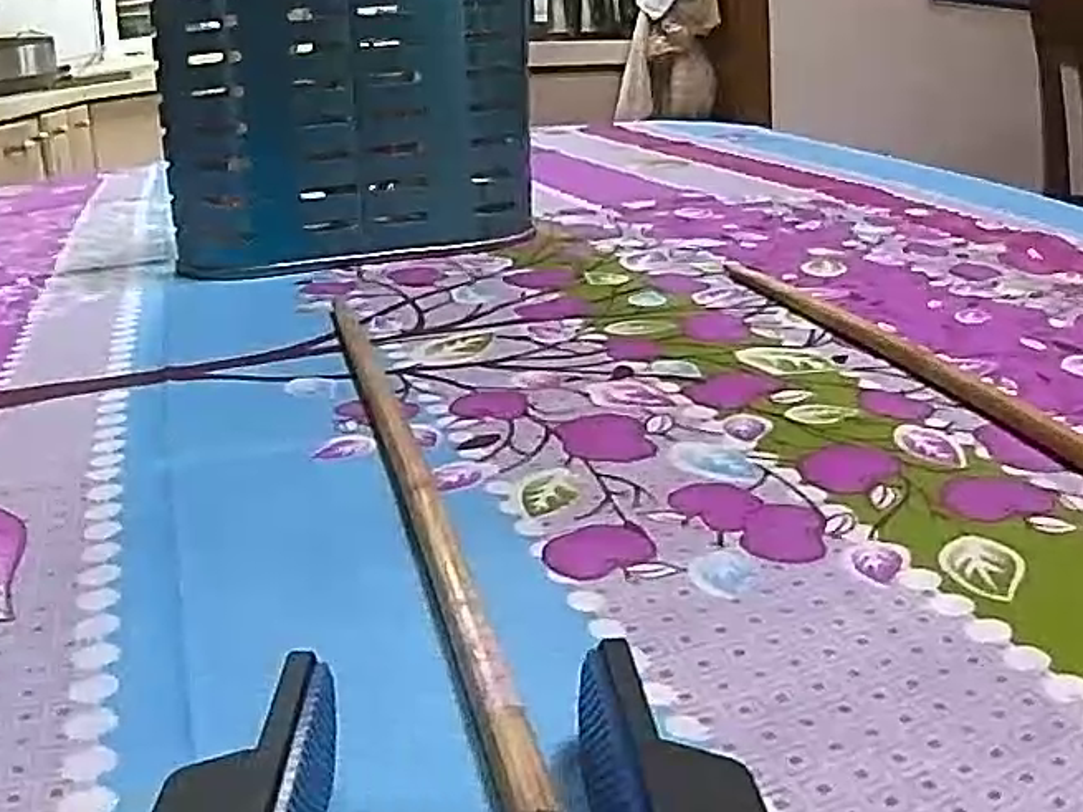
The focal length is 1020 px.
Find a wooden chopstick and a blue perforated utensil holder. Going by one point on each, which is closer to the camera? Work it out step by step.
Wooden chopstick: pixel (523, 796), depth ~ 11.2 cm
Blue perforated utensil holder: pixel (339, 48), depth ~ 35.5 cm
Comparison: 11.2 < 35.5
Closer to the camera: wooden chopstick
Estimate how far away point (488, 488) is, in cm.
19.9
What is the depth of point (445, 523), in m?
0.178
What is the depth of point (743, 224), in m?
0.421
